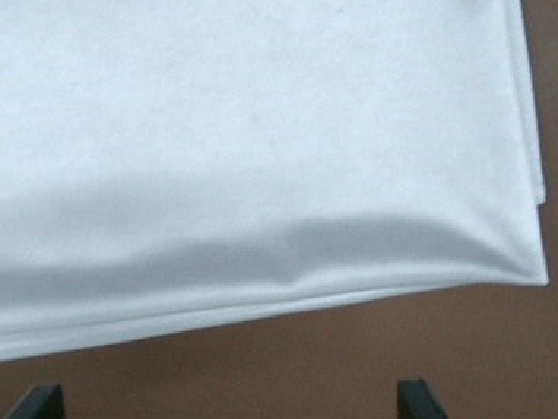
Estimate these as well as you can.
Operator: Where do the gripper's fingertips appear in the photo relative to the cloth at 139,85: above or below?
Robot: In the photo, the gripper's fingertips are below the cloth at 139,85.
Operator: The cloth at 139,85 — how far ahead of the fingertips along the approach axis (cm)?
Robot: Estimated 15.5 centimetres.
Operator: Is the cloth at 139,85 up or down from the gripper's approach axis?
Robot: Move the gripper up.
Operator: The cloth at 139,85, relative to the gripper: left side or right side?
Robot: Left, judging by the image.
